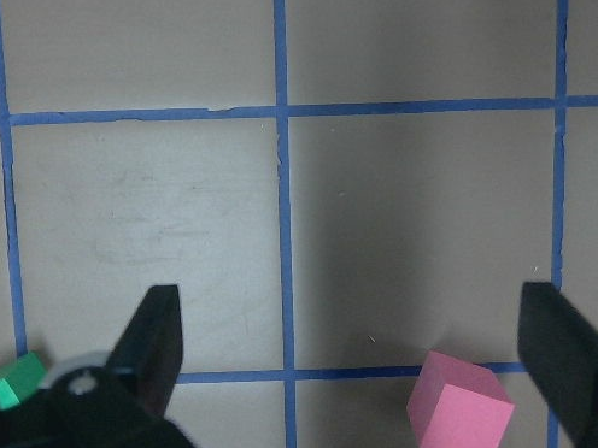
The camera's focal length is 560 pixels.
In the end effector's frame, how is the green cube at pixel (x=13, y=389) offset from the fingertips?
254 millimeters to the left, 203 millimeters down, 251 millimeters forward
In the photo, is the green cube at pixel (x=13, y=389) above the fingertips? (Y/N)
N
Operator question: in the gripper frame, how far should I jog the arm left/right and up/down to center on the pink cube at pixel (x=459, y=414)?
102 millimeters to the right, 218 millimeters down
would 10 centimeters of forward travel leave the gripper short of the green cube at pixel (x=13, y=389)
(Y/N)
Y
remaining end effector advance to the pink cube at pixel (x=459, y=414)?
248 millimeters
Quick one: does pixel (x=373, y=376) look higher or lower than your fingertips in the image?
lower
